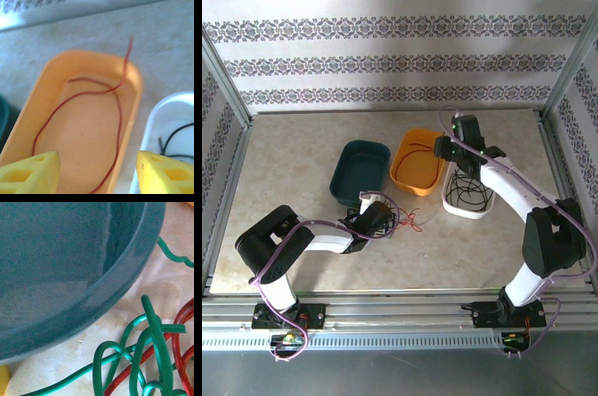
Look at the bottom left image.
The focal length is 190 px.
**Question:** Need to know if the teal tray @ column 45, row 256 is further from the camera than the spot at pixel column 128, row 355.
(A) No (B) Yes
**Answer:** B

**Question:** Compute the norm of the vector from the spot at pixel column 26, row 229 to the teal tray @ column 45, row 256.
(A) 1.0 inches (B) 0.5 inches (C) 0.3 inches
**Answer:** A

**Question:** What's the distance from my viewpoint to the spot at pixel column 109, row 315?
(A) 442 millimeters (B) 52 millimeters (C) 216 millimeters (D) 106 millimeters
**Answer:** D

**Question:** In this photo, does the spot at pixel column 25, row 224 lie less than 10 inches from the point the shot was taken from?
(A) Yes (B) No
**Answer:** A

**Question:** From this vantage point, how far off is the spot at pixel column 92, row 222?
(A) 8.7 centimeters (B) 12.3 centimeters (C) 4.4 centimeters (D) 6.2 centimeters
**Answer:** B

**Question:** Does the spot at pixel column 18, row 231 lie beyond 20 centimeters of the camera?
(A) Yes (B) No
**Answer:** B

